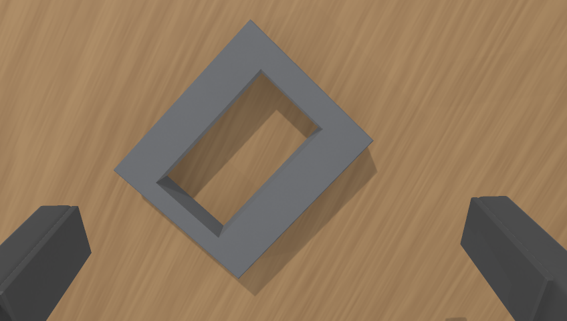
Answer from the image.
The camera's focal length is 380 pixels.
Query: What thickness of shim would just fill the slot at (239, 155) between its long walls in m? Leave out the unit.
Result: 0.04
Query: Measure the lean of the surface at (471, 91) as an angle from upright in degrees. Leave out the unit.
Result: 90
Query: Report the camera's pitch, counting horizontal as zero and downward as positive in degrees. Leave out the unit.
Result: 82
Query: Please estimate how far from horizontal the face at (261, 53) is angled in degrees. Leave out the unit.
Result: 0
